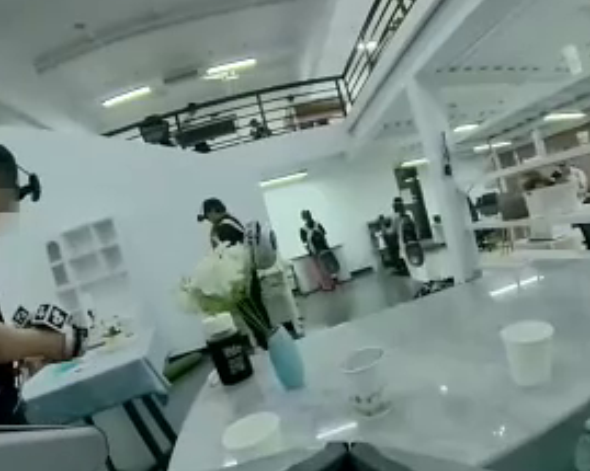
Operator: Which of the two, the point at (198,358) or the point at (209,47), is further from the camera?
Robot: The point at (209,47).
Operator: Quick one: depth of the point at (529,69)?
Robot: 3.69 m.
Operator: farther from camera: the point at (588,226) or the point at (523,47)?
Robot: The point at (523,47).
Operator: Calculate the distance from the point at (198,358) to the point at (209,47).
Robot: 5.05 m.
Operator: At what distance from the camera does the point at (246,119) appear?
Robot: 5.69 m.
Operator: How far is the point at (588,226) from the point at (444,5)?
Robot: 2.27 m.
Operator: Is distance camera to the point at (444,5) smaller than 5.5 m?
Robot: Yes.
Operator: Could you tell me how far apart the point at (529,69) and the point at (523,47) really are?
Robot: 0.87 m.
